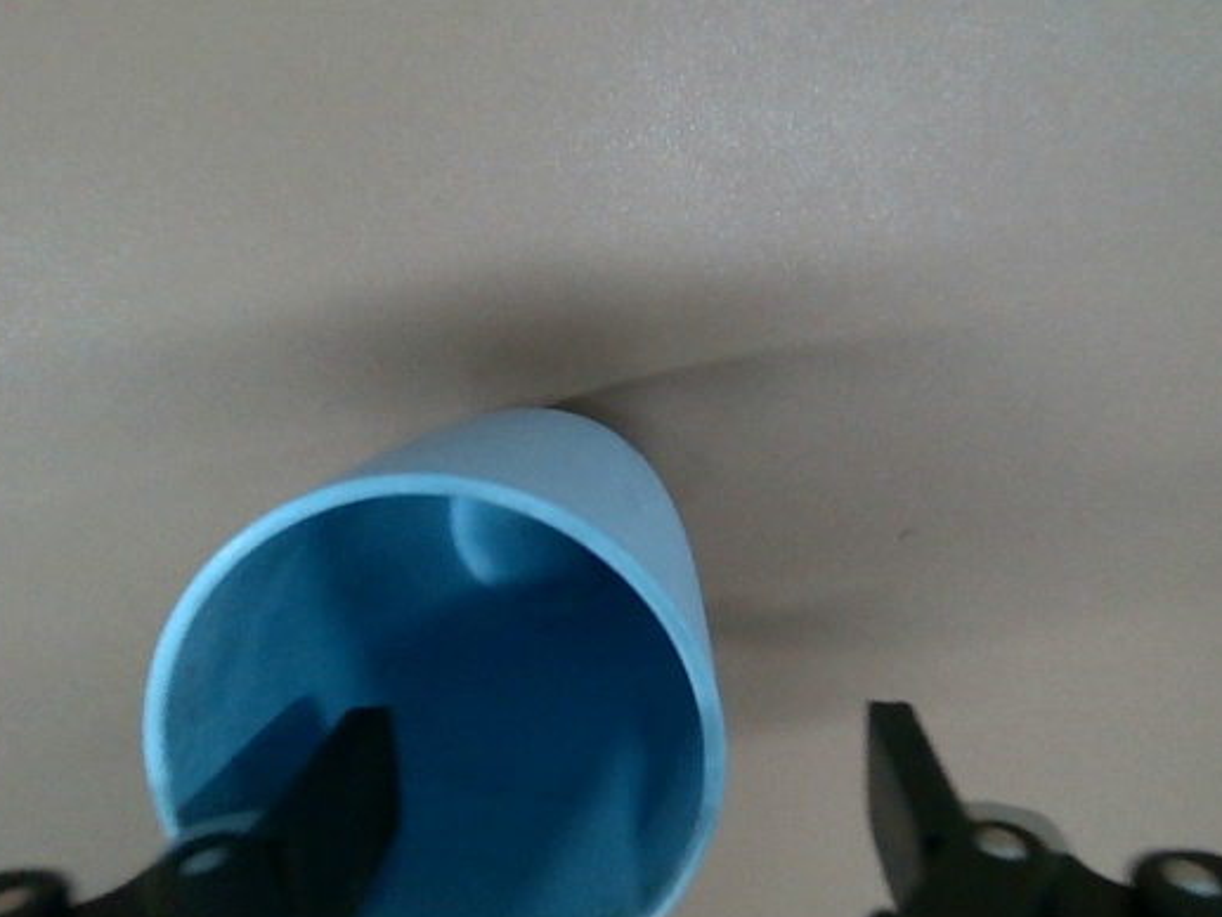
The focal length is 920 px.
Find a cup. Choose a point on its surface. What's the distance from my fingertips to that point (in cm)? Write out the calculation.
Where the fingertips would meet: pixel (631, 731), depth ≈ 16.4 cm
Cup: pixel (492, 584), depth ≈ 22.9 cm
Forward = object depth − fingertip depth = 22.9 − 16.4 = 6.5 cm
Right of the fingertips ≈ -3.9 cm
Down from the fingertips ≈ -1.3 cm
Total distance = √(forward² + right² + down²) = √(6.5² + (-3.9)² + (-1.3)²) = 7.7 cm
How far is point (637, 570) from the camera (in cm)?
12.2
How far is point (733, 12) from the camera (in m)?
0.207
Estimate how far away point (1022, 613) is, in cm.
23.2
